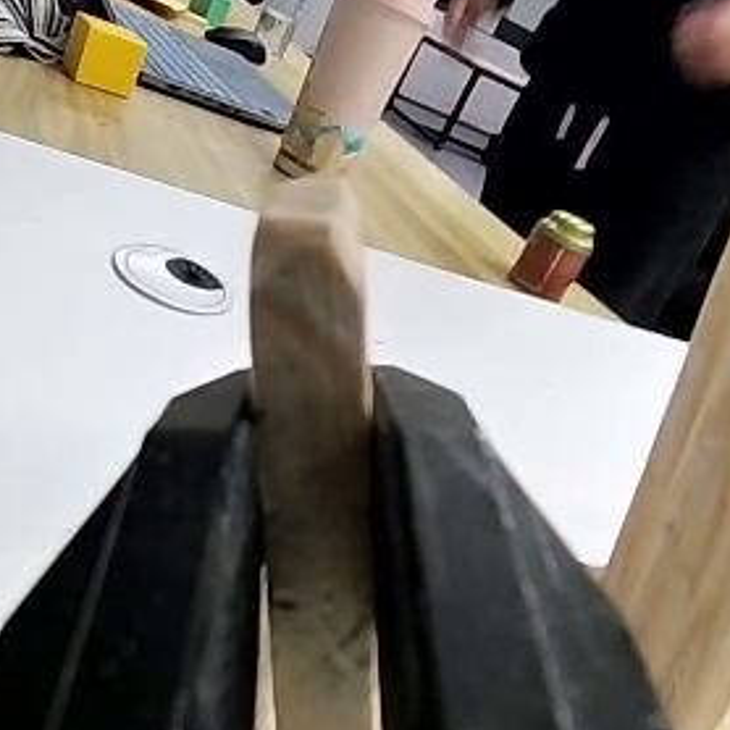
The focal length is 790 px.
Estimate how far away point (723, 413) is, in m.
0.191
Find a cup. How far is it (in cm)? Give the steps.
Pixel: (382, 14)
Edge pixels: (314, 59), (395, 88)
Span in pixels = √((395 − 314)² + (88 − 59)²) = 86 px
Real span ≈ 7.4 cm
Depth = focal length × real span / span in pixels = 790 × 7.4 / 86 = 68.0 cm
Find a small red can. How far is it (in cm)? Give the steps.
Pixel: (555, 253)
Edge pixels: (527, 240), (582, 271)
Span in pixels = √((582 − 527)² + (271 − 240)²) = 63 px
Real span ≈ 5.3 cm
Depth = focal length × real span / span in pixels = 790 × 5.3 / 63 = 66.5 cm
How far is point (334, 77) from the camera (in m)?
0.672
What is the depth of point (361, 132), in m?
0.696
